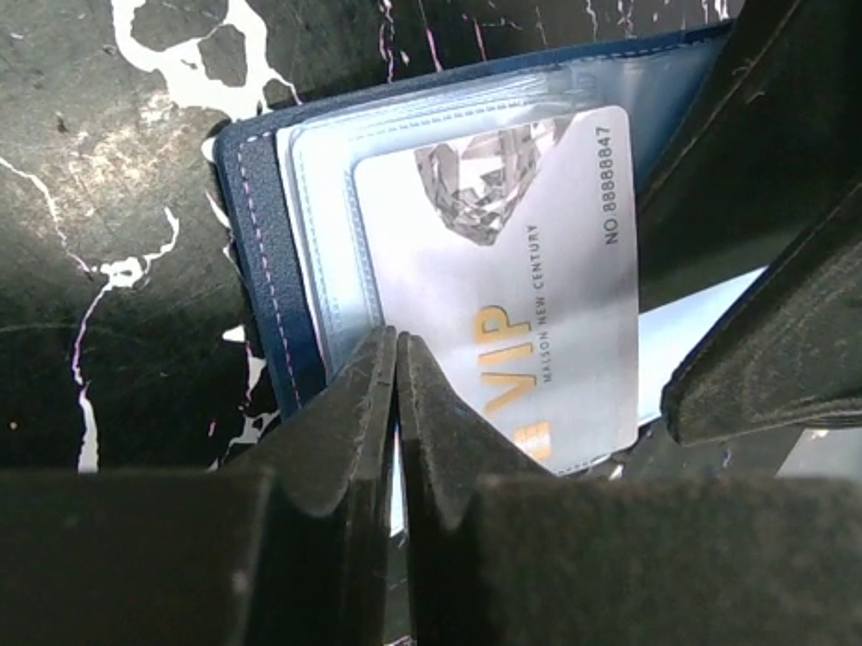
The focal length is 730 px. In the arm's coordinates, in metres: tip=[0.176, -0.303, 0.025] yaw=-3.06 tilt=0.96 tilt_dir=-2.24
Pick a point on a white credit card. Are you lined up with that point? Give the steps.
White credit card: at (501, 229)
Where the gripper would land, going straight down: (353, 333)
Gap right in the image ≈ 0.015 m
Gap up in the image ≈ 0.024 m
Image right, in the arm's axes = (cos(yaw), sin(yaw)) = (cos(-3.06), sin(-3.06)) = (-0.997, -0.082)
Image up, in the arm's axes = (-sin(yaw), cos(yaw)) = (0.082, -0.997)
Move = gap right * image right + gap up * image up = 0.015 * (-0.997, -0.082) + 0.024 * (0.082, -0.997) = (-0.013, -0.025) m
New position = tip + move = (0.176, -0.303) + (-0.013, -0.025) = (0.163, -0.328) m
Distance to move = sqrt((-0.013)^2 + (-0.025)^2) = 0.028 m
Lined up (within 0.02 m)? 0.028 >= 0.02, so no
